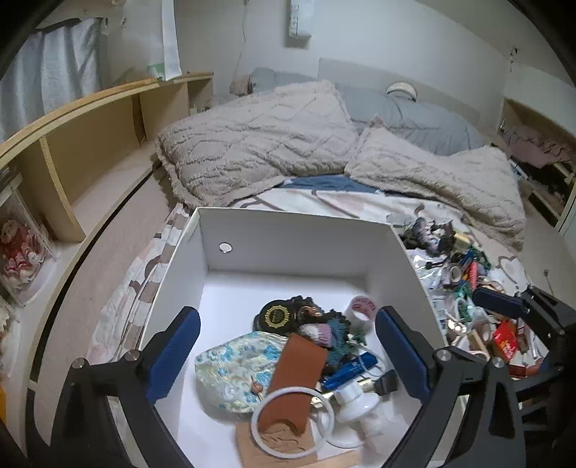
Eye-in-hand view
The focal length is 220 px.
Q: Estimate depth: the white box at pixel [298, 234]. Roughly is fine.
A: 0.29 m.
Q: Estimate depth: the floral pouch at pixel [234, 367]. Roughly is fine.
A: 0.20 m.
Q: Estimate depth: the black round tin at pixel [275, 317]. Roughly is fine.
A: 0.26 m.
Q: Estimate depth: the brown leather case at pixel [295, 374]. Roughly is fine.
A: 0.19 m.
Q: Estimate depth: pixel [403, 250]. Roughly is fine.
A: 0.25 m.
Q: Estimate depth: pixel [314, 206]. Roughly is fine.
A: 0.48 m.
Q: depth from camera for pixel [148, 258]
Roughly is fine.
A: Depth: 0.31 m.
